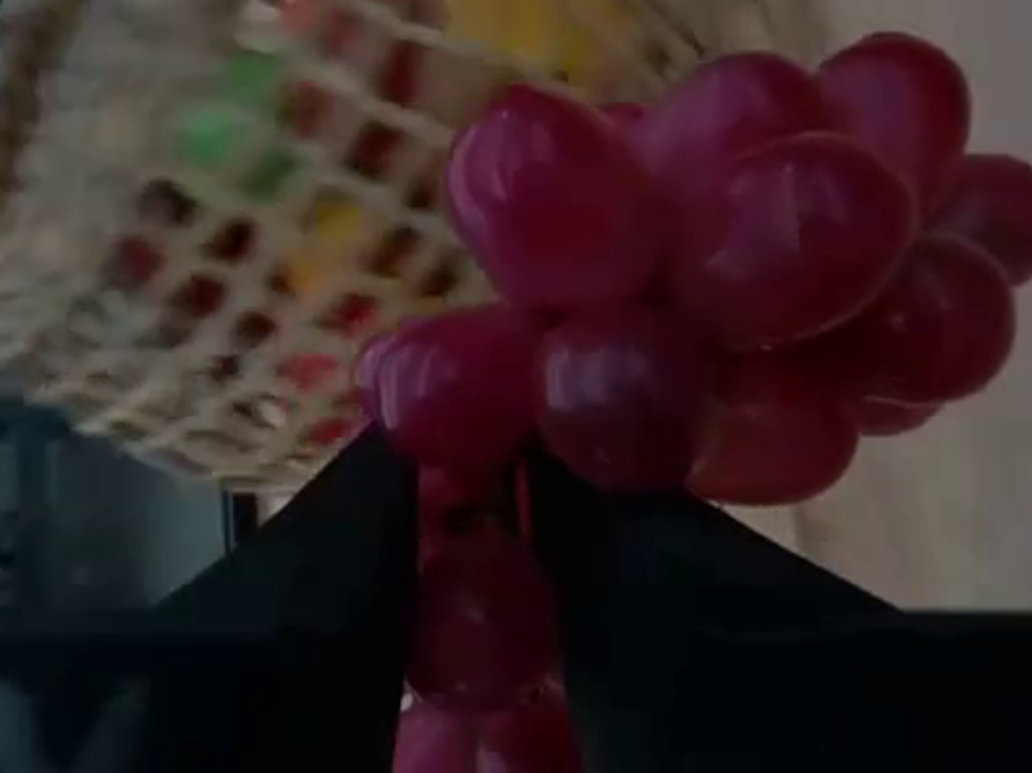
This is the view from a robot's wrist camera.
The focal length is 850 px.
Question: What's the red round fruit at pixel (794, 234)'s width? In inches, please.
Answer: 0.9

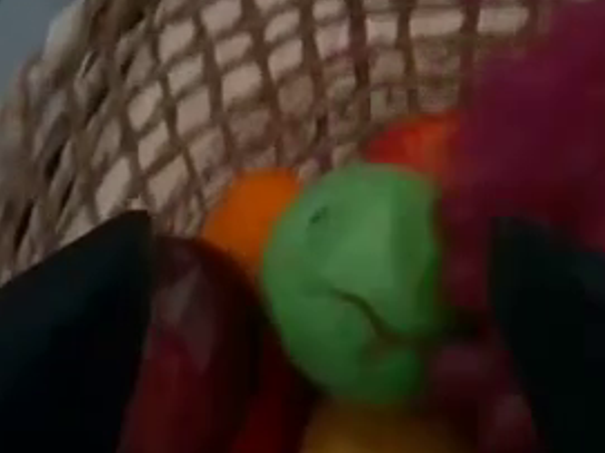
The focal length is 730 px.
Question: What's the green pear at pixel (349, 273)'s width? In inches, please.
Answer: 2.2

